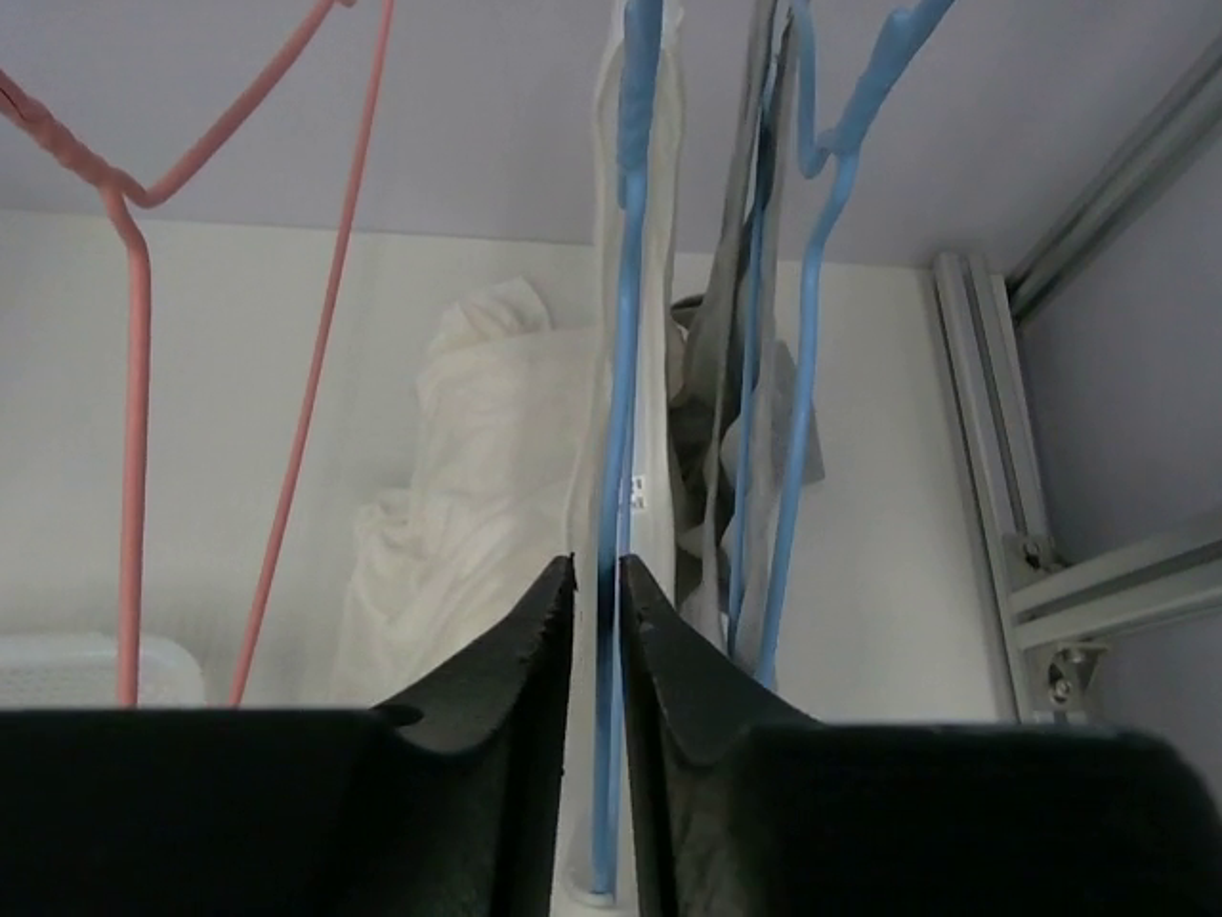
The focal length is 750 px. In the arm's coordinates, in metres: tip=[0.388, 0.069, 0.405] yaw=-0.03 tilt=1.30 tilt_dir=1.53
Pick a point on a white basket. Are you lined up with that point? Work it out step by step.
White basket: pixel (48, 669)
Spot straight below the gripper: (579, 733)
Offset right in the picture ≈ -0.300 m
Offset up in the picture ≈ 0.024 m
Picture right, in the arm's axes = (cos(yaw), sin(yaw)) = (cos(-0.03), sin(-0.03)) = (1.000, -0.030)
Picture up, in the arm's axes = (-sin(yaw), cos(yaw)) = (0.030, 1.000)
Move = offset right × picture right + offset up × picture up = -0.300 × (1.000, -0.030) + 0.024 × (0.030, 1.000) = (-0.299, 0.033) m
Goal = tip + move = (0.388, 0.069) + (-0.299, 0.033) = (0.089, 0.102) m
Distance to move = √((-0.299)² + 0.033²) = 0.301 m
Lined up (within 0.02 m)? 0.301 ≥ 0.02, so no
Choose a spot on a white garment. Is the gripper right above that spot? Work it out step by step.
White garment: pixel (451, 549)
Spot straight below the gripper: (579, 733)
Offset right in the picture ≈ -0.088 m
Offset up in the picture ≈ 0.114 m
Picture right, in the arm's axes = (cos(yaw), sin(yaw)) = (cos(-0.03), sin(-0.03)) = (1.000, -0.030)
Picture up, in the arm's axes = (-sin(yaw), cos(yaw)) = (0.030, 1.000)
Move = offset right × picture right + offset up × picture up = -0.088 × (1.000, -0.030) + 0.114 × (0.030, 1.000) = (-0.085, 0.117) m
Goal = tip + move = (0.388, 0.069) + (-0.085, 0.117) = (0.303, 0.186) m
Distance to move = √((-0.085)² + 0.117²) = 0.145 m
Lined up (within 0.02 m)? 0.145 ≥ 0.02, so no
